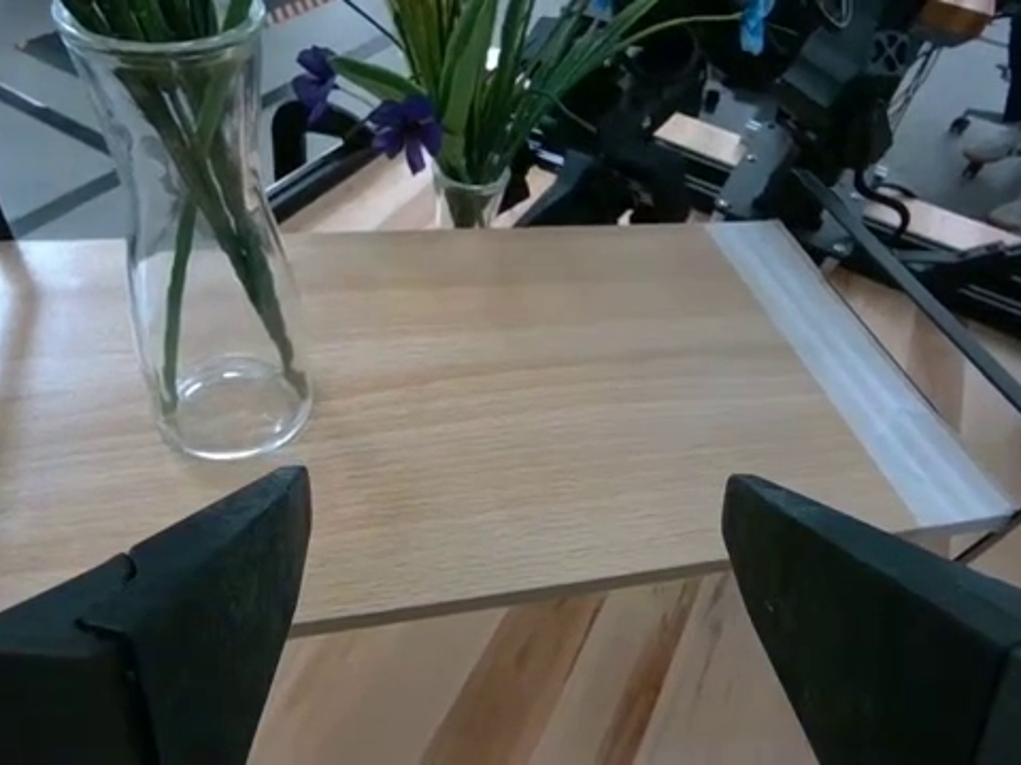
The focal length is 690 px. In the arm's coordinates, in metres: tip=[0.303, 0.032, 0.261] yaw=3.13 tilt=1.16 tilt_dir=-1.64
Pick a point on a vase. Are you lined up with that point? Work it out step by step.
Vase: at (171, 88)
Spot straight below the gripper: (446, 757)
Gap right in the image ≈ -0.082 m
Gap up in the image ≈ 0.096 m
Image right, in the arm's axes = (cos(yaw), sin(yaw)) = (cos(3.13), sin(3.13)) = (-1.000, 0.012)
Image up, in the arm's axes = (-sin(yaw), cos(yaw)) = (-0.012, -1.000)
Move = gap right × image right + gap up × image up = -0.082 × (-1.000, 0.012) + 0.096 × (-0.012, -1.000) = (0.081, -0.097) m
New position = tip + move = (0.303, 0.032) + (0.081, -0.097) = (0.384, -0.065) m
Length of the move = √(0.081² + (-0.097)²) = 0.126 m
Lined up (within 0.02 m)? 0.126 ≥ 0.02, so no
